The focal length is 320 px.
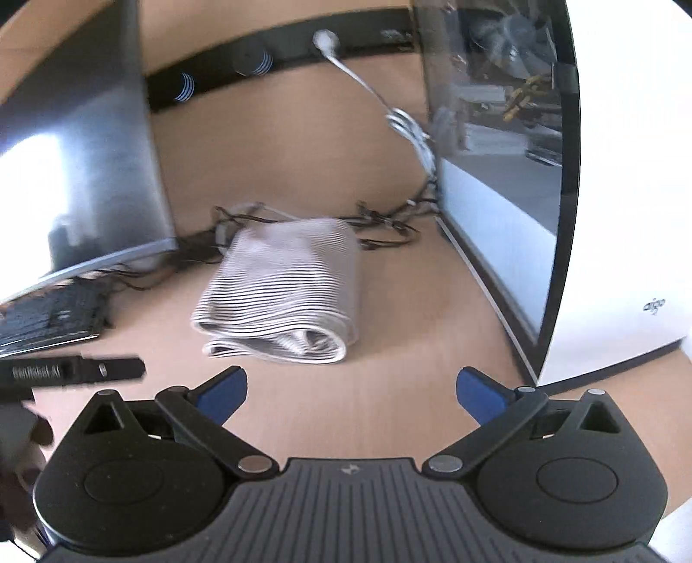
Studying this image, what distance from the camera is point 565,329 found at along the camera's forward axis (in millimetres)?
177

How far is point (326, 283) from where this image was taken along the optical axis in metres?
0.30

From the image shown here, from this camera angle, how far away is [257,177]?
52.1 cm

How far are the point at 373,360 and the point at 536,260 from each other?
16.1 centimetres

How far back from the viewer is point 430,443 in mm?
205

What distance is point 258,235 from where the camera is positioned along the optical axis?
0.39m

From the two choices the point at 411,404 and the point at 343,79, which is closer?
the point at 411,404

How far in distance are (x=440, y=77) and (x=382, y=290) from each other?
27.7cm

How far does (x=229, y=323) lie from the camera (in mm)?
289

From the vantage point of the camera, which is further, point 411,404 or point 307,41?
point 307,41

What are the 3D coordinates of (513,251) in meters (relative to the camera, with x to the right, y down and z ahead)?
(0.132, -0.036, 0.239)

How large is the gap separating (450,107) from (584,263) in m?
0.27

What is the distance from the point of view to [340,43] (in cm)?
39.0

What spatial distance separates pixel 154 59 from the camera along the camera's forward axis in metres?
0.38

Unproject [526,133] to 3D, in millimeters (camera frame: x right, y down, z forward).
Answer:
(120, -111, 178)

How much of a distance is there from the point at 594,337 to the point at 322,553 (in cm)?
22.9

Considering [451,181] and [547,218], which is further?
[451,181]

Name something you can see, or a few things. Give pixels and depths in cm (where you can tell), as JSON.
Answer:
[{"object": "black power strip", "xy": [281, 61], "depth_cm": 40.7}, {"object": "keyboard", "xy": [48, 321]}, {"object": "glass-sided computer case", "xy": [510, 182]}, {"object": "monitor", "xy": [74, 173]}]
